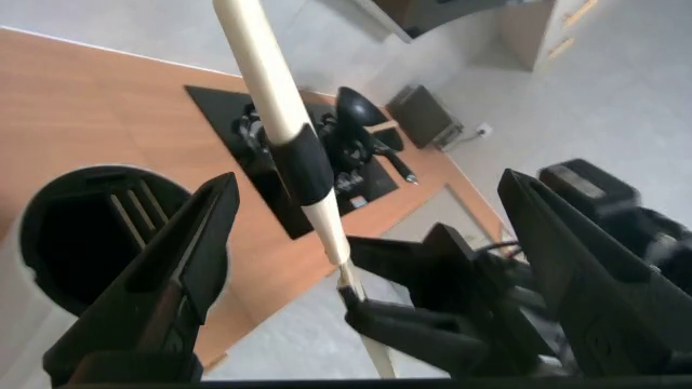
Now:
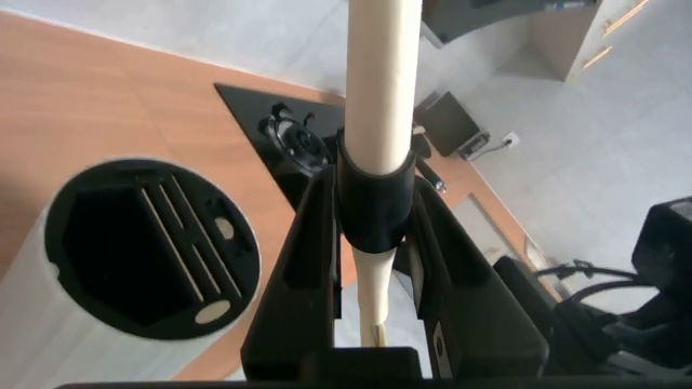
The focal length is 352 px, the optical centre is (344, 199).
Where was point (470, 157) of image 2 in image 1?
[445, 148]
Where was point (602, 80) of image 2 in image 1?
[567, 70]
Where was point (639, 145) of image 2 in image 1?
[603, 131]
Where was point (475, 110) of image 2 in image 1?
[448, 102]
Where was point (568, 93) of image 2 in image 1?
[536, 83]
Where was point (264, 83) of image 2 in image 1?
[236, 83]
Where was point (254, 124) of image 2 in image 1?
[227, 125]
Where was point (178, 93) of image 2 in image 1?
[149, 97]
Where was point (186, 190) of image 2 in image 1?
[156, 194]
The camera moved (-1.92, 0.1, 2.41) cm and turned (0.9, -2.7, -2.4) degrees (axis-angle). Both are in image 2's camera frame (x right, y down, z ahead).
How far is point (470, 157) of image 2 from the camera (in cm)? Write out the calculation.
Same point in image 1: (445, 148)
Lens distortion: small
Corrected for the turn = (445, 148) rotated by (-0.9, 2.7, 2.4) degrees = (465, 158)
Disparity in x = 465 - 470 = -5 px, too small to triangulate
Depth ≈ 195.4 cm
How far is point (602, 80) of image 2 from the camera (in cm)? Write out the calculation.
Same point in image 1: (567, 70)
Lens distortion: small
Corrected for the turn = (567, 70) rotated by (-0.9, 2.7, 2.4) degrees = (595, 82)
Disparity in x = 595 - 602 = -7 px, too small to triangulate
Depth ≈ 164.8 cm
